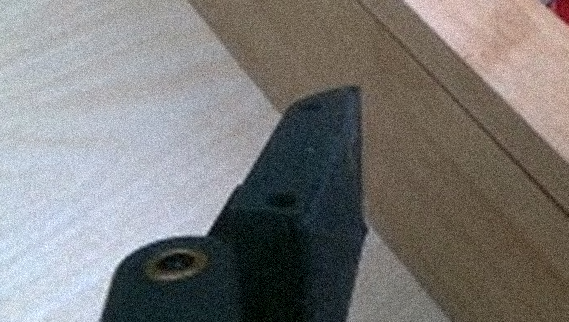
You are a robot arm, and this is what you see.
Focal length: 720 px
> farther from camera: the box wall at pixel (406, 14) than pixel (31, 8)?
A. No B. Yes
A
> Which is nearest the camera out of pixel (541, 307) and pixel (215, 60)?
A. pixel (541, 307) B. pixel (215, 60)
A
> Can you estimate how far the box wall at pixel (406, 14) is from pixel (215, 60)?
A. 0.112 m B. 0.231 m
A
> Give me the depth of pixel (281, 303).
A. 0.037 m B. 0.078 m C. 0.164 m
B
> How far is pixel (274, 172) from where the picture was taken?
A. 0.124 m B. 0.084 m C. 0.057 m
B
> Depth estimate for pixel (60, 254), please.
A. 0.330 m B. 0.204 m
B
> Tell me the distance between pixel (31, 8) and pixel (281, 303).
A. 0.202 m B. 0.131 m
A
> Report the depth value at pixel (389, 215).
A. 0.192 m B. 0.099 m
A
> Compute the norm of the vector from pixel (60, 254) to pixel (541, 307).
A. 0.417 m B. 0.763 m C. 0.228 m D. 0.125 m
D
